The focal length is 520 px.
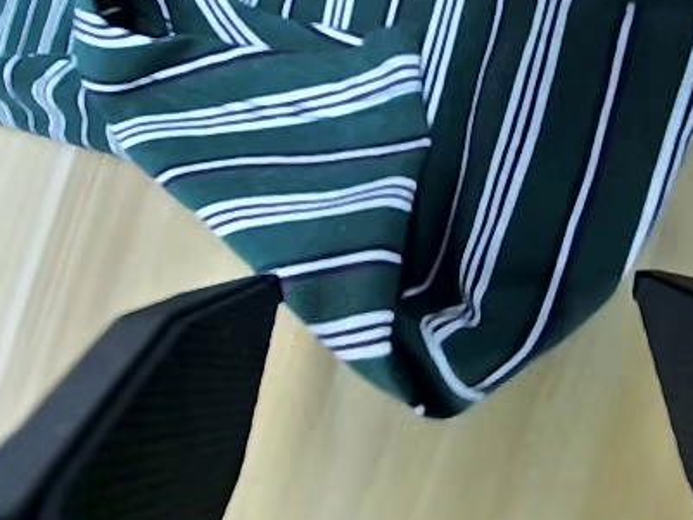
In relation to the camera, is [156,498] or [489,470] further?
[489,470]

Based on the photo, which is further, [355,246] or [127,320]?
[355,246]

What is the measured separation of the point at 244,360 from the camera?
8.9cm

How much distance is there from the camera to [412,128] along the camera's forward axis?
15.2 cm

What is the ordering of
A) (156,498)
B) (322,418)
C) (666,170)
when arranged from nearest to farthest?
(156,498)
(666,170)
(322,418)

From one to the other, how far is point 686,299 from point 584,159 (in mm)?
62

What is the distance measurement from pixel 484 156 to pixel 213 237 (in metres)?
0.098

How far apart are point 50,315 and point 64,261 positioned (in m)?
0.022

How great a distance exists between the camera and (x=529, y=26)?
0.137 meters

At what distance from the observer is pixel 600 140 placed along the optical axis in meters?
0.127

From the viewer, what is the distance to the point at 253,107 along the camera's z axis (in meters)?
0.176

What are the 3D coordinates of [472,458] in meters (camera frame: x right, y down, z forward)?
(0.035, 0.055, 0.142)

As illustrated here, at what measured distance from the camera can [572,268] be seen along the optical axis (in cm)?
12.8

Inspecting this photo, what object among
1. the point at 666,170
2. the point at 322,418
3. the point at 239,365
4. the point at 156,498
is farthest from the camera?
the point at 322,418

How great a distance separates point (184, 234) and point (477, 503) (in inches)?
5.19

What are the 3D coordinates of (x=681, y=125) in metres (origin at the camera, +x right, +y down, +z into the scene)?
(0.084, -0.034, 0.122)

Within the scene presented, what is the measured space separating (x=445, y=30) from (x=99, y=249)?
15.1 cm

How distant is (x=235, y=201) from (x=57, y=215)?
0.094m

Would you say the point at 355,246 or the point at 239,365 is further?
the point at 355,246

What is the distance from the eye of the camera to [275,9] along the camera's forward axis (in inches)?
7.26

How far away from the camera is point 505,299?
0.135m

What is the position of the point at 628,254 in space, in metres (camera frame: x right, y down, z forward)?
(0.071, -0.001, 0.125)

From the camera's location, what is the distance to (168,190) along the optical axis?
18.7cm
